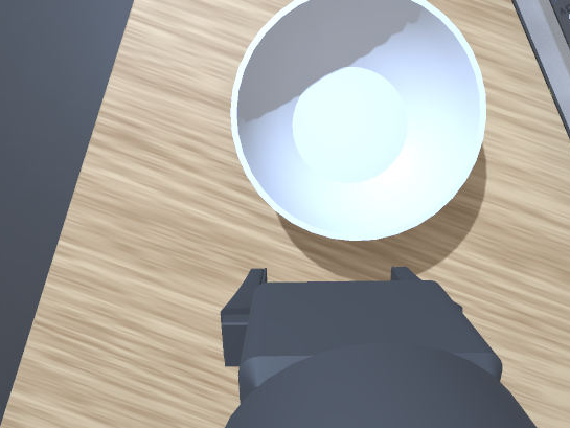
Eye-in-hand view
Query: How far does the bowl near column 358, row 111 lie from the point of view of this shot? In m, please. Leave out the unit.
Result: 0.194
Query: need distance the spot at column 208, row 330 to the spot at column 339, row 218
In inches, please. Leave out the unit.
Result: 4.1
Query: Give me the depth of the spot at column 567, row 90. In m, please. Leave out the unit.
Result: 0.181
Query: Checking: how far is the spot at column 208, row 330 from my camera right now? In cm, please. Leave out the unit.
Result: 21.3
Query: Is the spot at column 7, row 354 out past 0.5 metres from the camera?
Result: yes
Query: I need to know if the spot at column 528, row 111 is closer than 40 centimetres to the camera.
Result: yes
